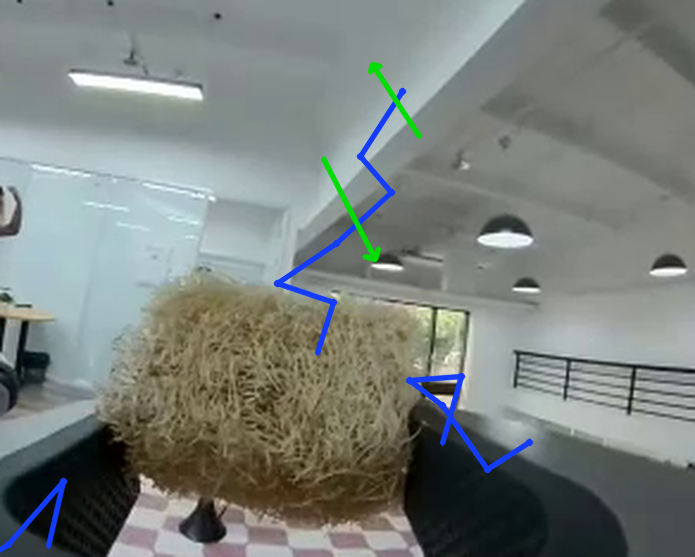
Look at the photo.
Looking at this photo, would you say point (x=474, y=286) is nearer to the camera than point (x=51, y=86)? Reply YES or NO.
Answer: NO
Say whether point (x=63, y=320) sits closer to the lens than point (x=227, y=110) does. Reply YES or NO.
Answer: YES
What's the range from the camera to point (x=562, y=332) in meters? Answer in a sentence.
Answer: From where the picture was taken, point (x=562, y=332) is about 7.30 m away.
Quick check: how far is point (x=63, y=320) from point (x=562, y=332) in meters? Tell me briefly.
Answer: Straight-line distance, point (x=63, y=320) to point (x=562, y=332): 8.64 m.
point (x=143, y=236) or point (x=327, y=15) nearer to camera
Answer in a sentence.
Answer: Checking point (x=143, y=236) against point (x=327, y=15), the one with less depth is point (x=327, y=15).
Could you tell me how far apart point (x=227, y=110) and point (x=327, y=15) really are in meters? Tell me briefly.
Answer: Straight-line distance, point (x=227, y=110) to point (x=327, y=15): 1.76 m.
